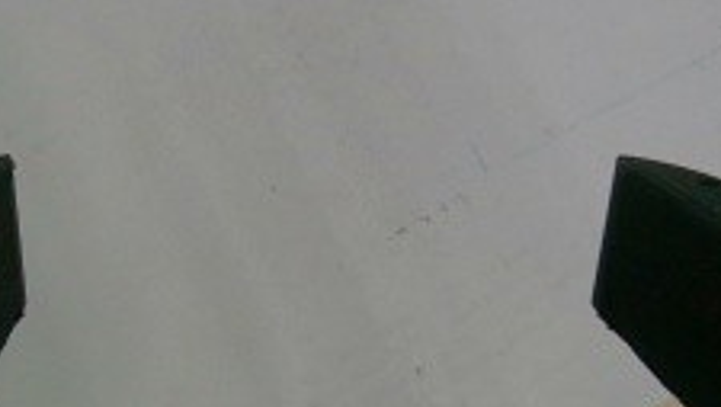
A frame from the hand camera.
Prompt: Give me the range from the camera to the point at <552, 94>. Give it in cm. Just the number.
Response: 32.1

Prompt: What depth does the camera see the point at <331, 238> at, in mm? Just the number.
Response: 300

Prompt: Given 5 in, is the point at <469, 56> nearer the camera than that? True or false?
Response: False

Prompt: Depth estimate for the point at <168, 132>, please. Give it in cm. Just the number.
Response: 28.4

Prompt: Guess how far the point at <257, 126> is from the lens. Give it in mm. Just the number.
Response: 292

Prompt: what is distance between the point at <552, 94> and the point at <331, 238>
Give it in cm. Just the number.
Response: 11.7

